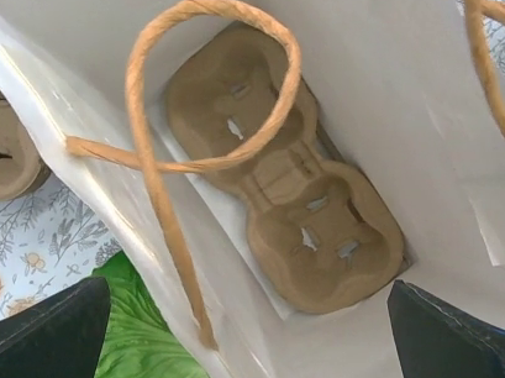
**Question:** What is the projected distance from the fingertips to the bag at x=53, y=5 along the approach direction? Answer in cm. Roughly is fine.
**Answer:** 10

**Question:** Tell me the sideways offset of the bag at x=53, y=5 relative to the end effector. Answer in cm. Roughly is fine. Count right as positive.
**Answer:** -7

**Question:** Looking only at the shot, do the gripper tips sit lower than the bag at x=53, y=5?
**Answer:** yes

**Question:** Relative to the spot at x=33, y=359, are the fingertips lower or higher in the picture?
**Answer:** higher

